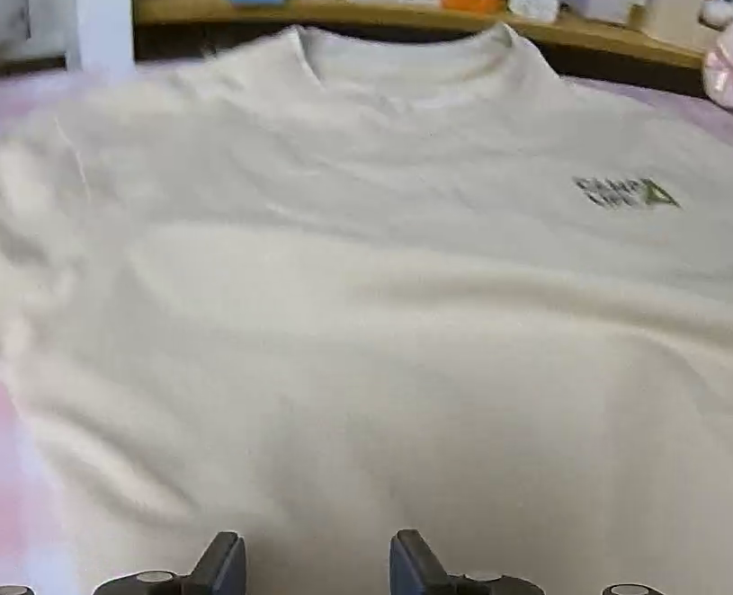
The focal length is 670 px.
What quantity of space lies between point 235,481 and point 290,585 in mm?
40

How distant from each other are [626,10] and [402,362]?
0.560 metres

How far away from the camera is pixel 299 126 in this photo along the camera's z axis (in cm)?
39.4

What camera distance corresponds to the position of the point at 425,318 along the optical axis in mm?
268

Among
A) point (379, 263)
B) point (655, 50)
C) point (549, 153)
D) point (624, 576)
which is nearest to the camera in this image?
point (624, 576)

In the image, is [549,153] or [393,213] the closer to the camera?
[393,213]

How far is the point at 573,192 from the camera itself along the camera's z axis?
0.383m

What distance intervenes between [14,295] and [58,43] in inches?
12.60

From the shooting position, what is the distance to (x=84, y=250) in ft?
0.913

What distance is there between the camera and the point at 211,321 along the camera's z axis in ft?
0.833

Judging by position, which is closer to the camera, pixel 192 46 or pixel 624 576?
pixel 624 576

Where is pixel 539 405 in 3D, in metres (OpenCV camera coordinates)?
(0.064, 0.039, 0.242)

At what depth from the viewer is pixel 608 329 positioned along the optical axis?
11.23 inches

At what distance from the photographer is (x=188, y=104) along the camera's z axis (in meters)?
0.404

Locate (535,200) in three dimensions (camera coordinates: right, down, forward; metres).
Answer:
(0.094, -0.055, 0.367)

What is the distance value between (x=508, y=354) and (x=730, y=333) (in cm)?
13.5

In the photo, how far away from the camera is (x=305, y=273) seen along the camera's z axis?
0.283 m

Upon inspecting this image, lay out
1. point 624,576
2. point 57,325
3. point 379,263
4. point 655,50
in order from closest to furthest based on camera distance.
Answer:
1. point 624,576
2. point 57,325
3. point 379,263
4. point 655,50

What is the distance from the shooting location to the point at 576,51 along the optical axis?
0.593 m

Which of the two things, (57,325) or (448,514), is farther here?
(57,325)

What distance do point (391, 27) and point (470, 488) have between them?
16.95 inches

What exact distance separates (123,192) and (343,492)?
0.646 feet

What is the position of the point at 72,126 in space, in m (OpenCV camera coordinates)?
(-0.172, -0.107, 0.366)
